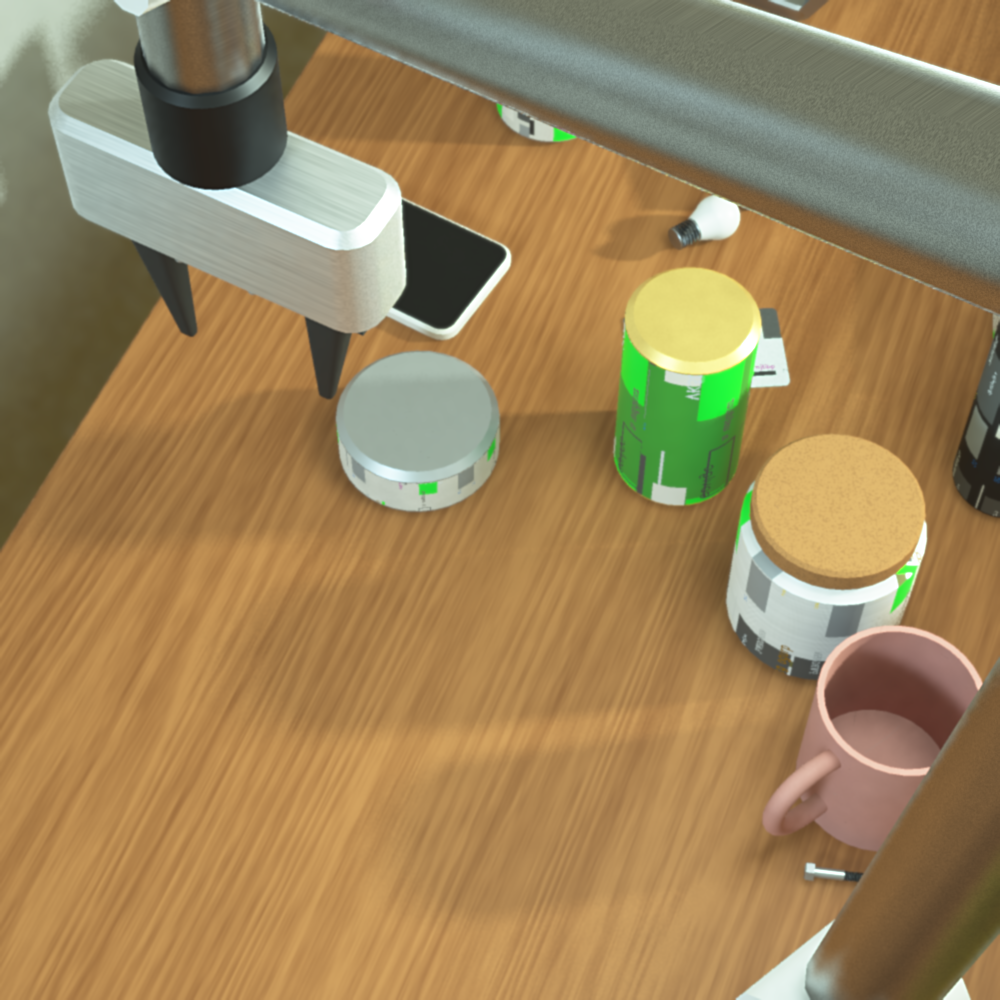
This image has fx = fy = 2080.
how far behind the jar seen at column 824, row 550, depth-wise, is the bulb seen at column 706, row 223? Roughly is fine.
=> 21cm
How long would a straight line from the bulb seen at column 706, row 223 to the mug seen at column 881, row 719 be? Roughly is fine.
=> 31cm
Is pixel column 902, row 45 more remote from the camera than the mug seen at column 881, row 719?
=> yes
How far do you reckon the can seen at column 418, row 430 is from the jar seen at column 824, row 550? Roughly is fine.
=> 23cm
Judging from the image, how far is pixel column 851, row 494 from pixel column 741, row 295? Roughly is fine.
=> 11cm
I'm checking: the can seen at column 418, row 430 further than 200cm from the camera?
=> no
